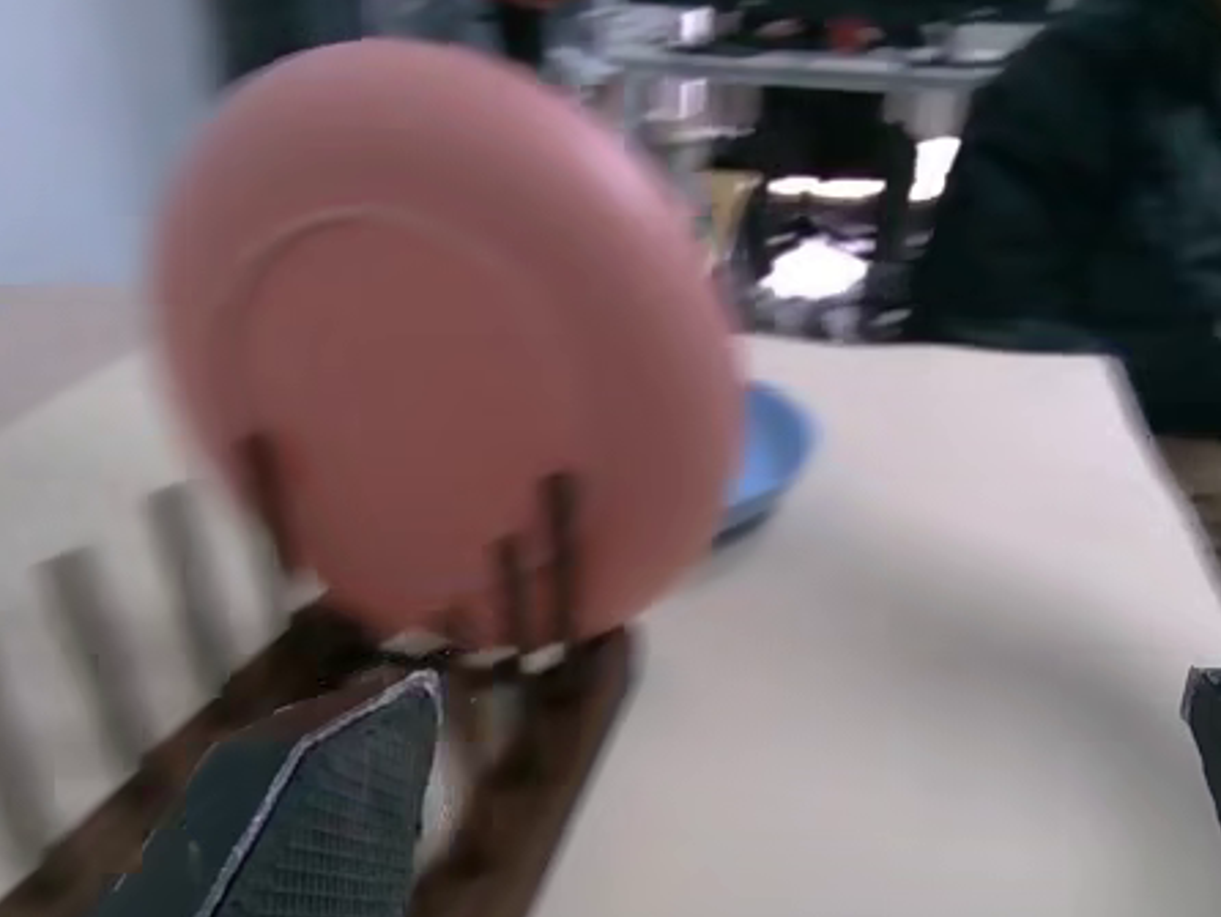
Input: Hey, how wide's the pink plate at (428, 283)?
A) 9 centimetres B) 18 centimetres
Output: B)
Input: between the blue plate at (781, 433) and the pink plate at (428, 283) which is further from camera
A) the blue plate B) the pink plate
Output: A)
